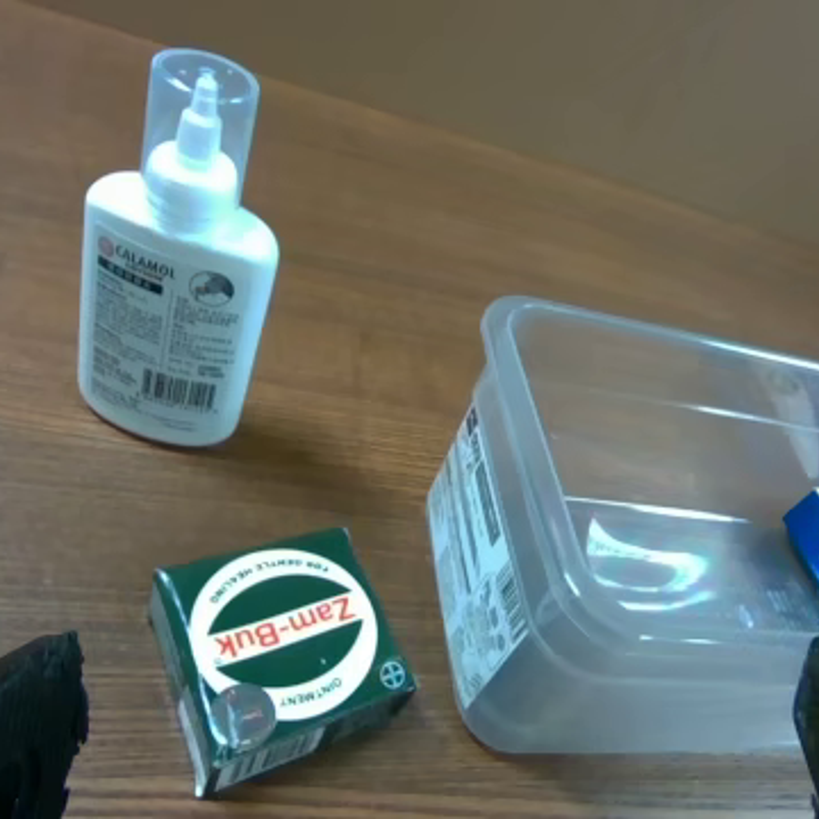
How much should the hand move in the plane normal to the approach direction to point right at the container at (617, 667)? Right 4.6 cm and down 7.4 cm
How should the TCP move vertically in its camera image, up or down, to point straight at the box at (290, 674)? Down
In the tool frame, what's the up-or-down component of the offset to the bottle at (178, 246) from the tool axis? Up 1.9 cm
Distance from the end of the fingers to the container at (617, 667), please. Around 11.4 cm
